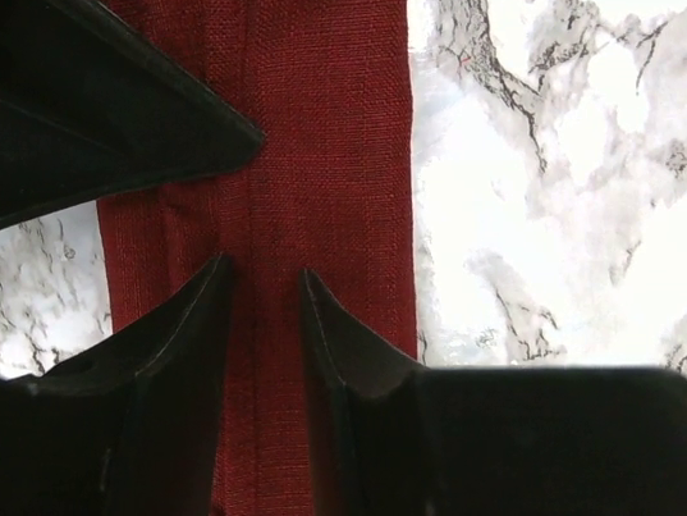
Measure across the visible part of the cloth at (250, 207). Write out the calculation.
Physical span ≈ 9.3 cm
Edges: (99, 216), (410, 198)
Apparent span = √((410 - 99)² + (216 - 198)²) = 312 px
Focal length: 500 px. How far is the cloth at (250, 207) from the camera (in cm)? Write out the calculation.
Depth = focal length × physical span / apparent span = 500 × 9.3 / 312 = 14.9 cm
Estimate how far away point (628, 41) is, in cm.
14.9
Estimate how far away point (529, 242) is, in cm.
15.9
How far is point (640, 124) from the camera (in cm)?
15.3
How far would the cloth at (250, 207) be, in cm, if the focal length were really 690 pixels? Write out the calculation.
Depth = focal length × physical span / apparent span = 690 × 9.3 / 312 = 20.6 cm
